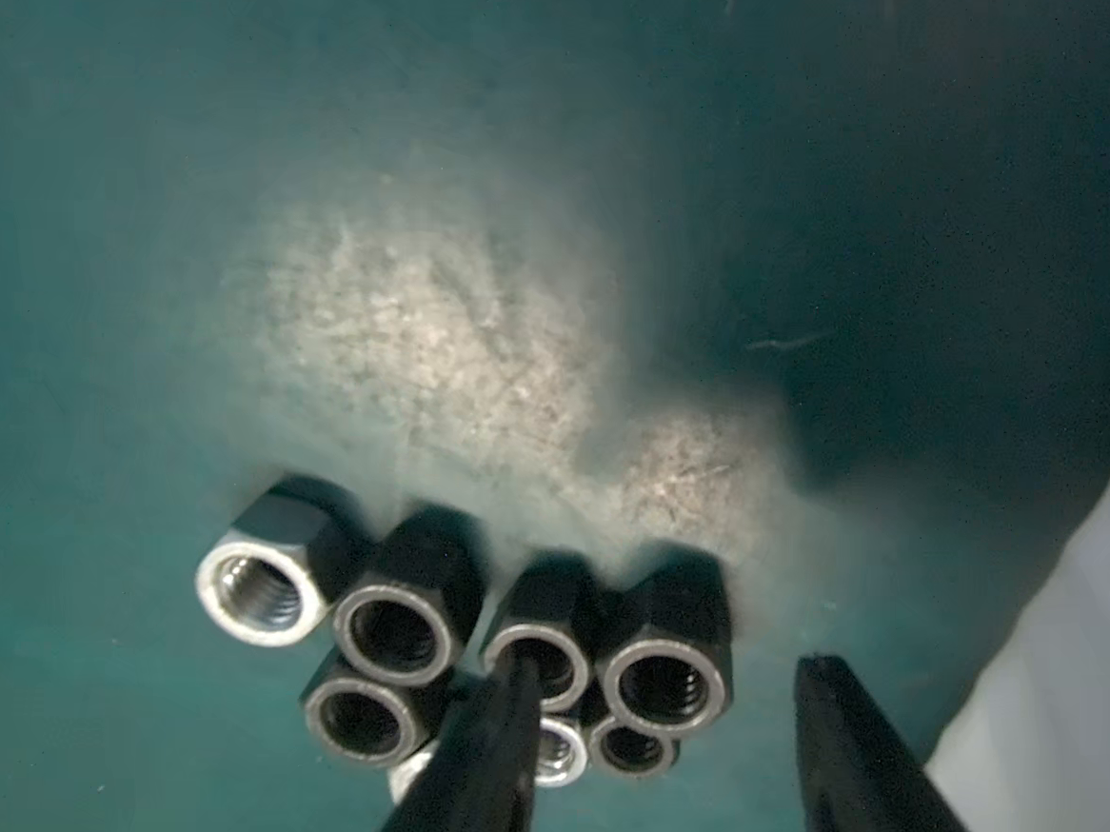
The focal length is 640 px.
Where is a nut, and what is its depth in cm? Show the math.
Location: (275, 571)
Edges: (227, 631), (328, 513)
Size in the image = √((328 − 227)² + (631 − 513)²) = 155 px
True size ≈ 2.9 cm
Depth = focal length × true size / size in the image = 640 × 2.9 / 155 = 12.0 cm
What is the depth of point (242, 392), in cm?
11.7
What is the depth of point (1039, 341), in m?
0.104
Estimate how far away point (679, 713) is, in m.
0.120
